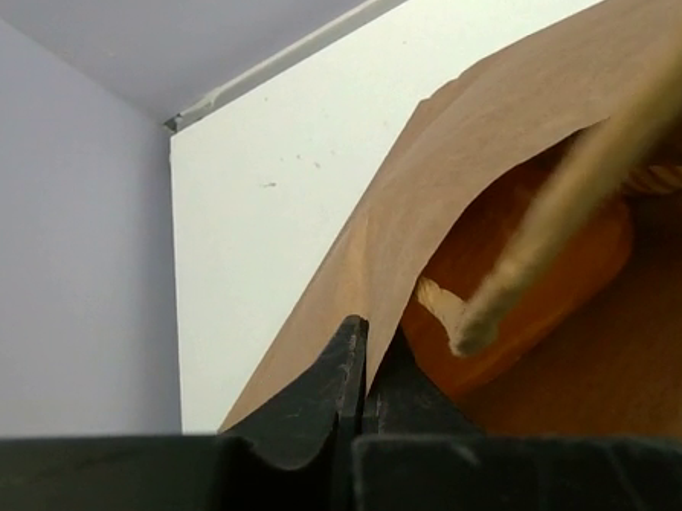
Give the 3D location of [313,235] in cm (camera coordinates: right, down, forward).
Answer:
(-2.3, -1.8, 53.8)

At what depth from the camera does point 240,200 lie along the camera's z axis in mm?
605

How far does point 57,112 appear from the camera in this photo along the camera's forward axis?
2.006 ft

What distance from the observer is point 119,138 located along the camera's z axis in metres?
0.672

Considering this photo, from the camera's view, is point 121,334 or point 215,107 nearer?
point 121,334

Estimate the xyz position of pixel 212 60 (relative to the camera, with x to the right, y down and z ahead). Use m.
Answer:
(-0.139, -0.214, 0.669)

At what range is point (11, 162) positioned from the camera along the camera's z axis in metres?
0.545

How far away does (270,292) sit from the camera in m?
0.543

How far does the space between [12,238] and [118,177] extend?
0.150 m

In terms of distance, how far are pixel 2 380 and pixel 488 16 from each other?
49.2 centimetres

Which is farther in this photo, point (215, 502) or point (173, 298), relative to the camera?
point (173, 298)

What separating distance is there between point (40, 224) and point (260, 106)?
23.9 centimetres

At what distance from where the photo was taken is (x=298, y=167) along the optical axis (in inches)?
22.74

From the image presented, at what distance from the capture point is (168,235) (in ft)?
2.156

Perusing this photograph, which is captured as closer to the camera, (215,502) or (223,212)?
(215,502)

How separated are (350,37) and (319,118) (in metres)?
0.093

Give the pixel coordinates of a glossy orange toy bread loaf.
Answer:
(582, 269)

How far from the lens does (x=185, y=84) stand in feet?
2.280
